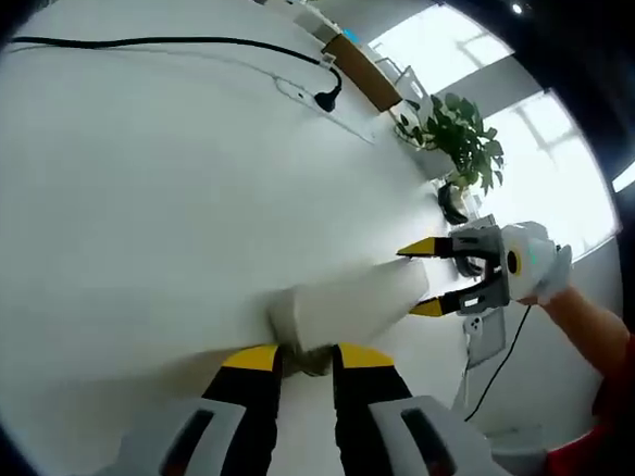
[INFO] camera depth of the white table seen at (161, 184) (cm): 11.6
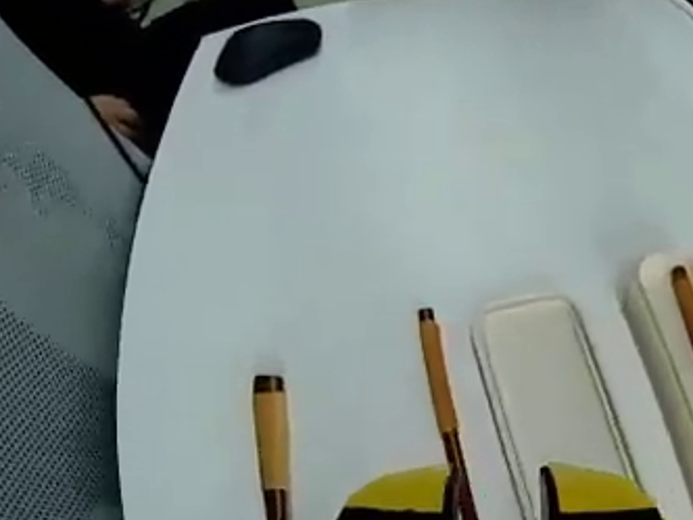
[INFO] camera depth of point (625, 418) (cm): 16.3
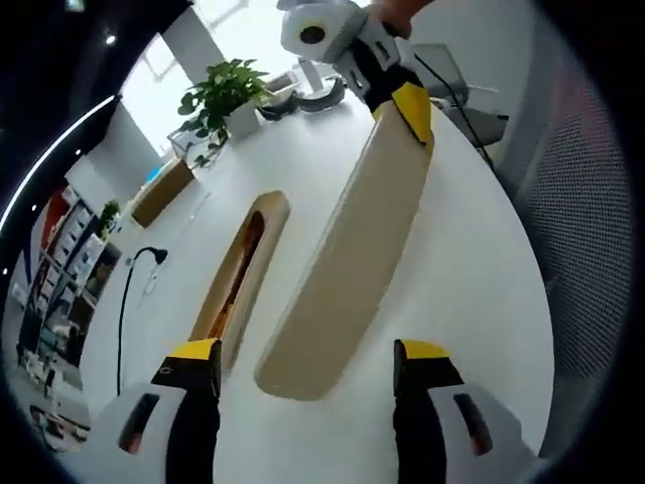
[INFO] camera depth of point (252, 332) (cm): 19.0
